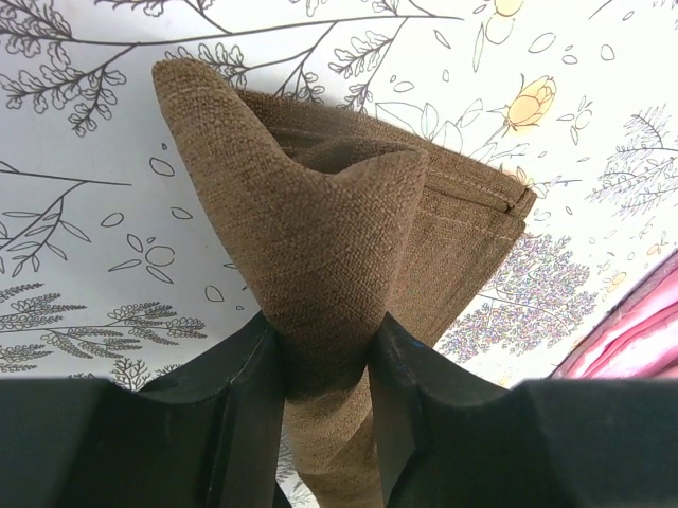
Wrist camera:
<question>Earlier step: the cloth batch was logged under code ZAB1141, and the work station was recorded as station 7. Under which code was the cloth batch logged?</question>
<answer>The cloth batch was logged under code ZAB1141.</answer>
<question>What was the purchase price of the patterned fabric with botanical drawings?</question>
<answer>The photo cannot show that.</answer>
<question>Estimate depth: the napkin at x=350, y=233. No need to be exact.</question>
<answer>103 millimeters.</answer>
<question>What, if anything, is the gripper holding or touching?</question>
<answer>The gripper is pinching a piece of brown woven cloth.</answer>
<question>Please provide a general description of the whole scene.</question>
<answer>Two dark gripper fingers pinch a brown woven cloth, which is bunched up between them. Beneath it lies a white surface printed with line drawings of branches, leaves and yellowish flowers. Part of a pink item is visible at the right edge.</answer>
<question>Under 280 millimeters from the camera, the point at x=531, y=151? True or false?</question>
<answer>True.</answer>
